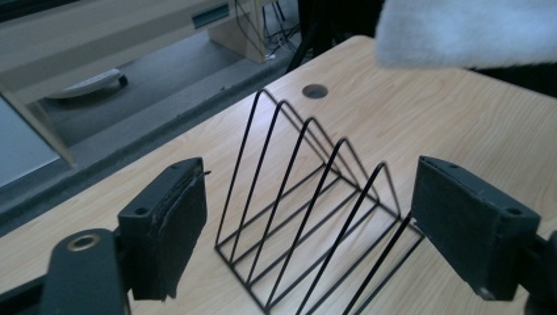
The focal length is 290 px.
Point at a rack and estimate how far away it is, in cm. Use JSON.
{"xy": [314, 246], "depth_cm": 32.9}
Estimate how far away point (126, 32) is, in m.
1.18
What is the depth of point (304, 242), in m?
0.33
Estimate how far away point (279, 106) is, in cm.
23.4
